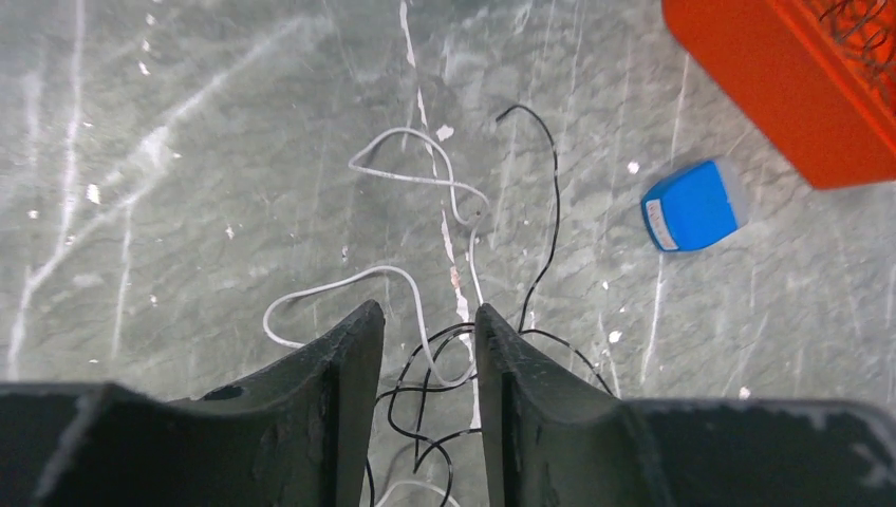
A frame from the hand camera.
**Judging by the picture, is the small blue block at (x=695, y=206) right of the gripper or left of it?**
right

**Which direction in the image, down or up, should the small blue block at (x=695, y=206) be moved toward the orange tray at (x=795, y=55)?**
up

**Need to move the gripper toward the orange tray at (x=795, y=55) — which way sideways should it go?**
right

